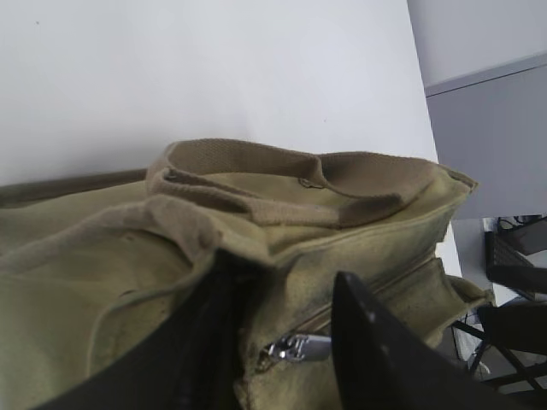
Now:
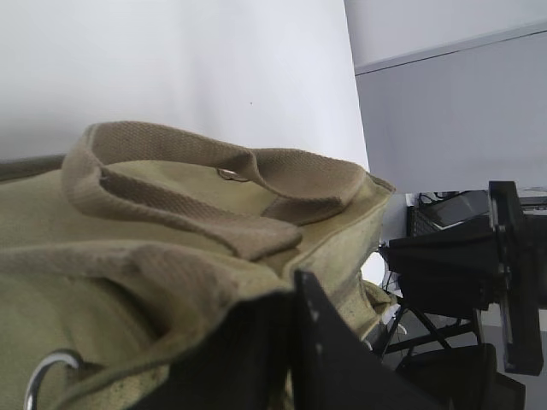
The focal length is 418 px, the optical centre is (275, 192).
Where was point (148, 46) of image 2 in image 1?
[237, 66]
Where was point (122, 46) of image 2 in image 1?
[216, 67]
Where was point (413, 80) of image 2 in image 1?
[486, 99]
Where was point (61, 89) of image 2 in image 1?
[167, 103]
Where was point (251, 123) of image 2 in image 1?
[326, 136]
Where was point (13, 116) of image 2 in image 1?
[131, 125]
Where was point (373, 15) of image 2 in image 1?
[442, 35]
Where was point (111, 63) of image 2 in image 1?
[207, 81]
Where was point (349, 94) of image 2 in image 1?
[421, 110]
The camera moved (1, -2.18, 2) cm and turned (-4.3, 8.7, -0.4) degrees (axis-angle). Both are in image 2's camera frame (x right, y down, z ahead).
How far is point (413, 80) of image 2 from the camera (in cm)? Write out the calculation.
Match in image 1: (486, 99)
Lens distortion: small
Corrected for the turn = (486, 99) rotated by (4.3, -8.7, 0.4) degrees = (415, 73)
Disparity in y = 73 - 80 = -7 px, too small to triangulate
Depth: about 111.5 cm
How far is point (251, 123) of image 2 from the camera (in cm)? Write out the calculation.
Match in image 1: (326, 136)
Lens distortion: small
Corrected for the turn = (326, 136) rotated by (4.3, -8.7, 0.4) degrees = (263, 104)
Disparity in y = 104 - 123 = -19 px
Pixels from centre = 104 - 192 = -88 px
Depth = (focal length * move down - pixels from centre * move ahead) / disparity = (418 * (-2.18) - (-88) * 2) / (-19) = (-911.24 - (-176)) / (-19) = -735.24 / (-19) = 38.7 cm
